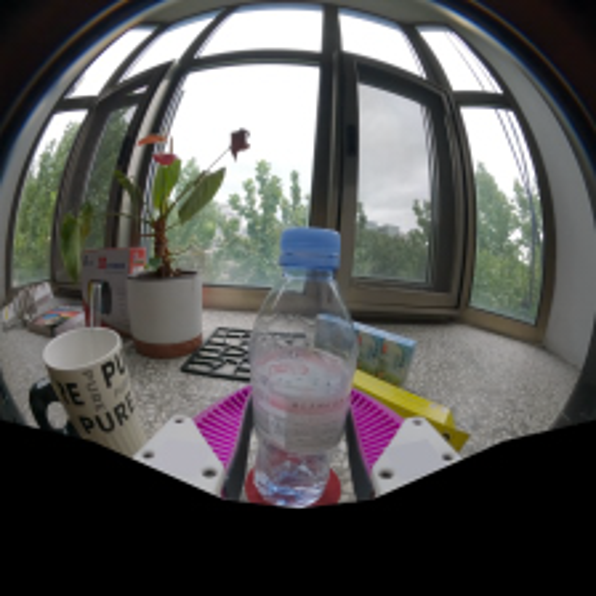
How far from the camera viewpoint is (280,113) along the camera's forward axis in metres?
0.660

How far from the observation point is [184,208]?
404mm

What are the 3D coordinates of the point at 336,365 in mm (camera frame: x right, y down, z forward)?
(18, 33, 107)

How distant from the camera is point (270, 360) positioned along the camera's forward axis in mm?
109

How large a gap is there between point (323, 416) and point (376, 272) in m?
0.745

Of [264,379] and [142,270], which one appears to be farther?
[142,270]

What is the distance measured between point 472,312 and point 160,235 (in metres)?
1.105

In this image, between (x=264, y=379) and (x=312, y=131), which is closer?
(x=264, y=379)

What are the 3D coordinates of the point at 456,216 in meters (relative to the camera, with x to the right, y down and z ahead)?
(0.613, -0.312, 0.708)

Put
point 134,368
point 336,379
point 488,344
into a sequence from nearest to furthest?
point 336,379 < point 134,368 < point 488,344

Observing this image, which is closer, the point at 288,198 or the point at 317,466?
the point at 317,466

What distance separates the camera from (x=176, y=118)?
617mm

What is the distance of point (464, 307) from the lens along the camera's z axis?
790 millimetres

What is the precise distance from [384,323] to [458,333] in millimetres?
284

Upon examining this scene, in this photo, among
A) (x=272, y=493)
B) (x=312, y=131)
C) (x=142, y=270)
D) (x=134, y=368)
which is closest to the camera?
(x=272, y=493)

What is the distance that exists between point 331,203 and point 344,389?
0.655m

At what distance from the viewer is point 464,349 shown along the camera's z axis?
0.518 m

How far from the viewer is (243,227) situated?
2.468 ft

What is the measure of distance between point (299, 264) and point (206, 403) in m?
0.271

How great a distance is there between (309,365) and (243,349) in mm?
390

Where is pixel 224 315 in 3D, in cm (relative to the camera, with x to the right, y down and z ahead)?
(-23.7, 5.8, 72.5)

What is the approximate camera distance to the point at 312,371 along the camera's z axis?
0.104 metres

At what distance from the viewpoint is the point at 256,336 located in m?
0.117
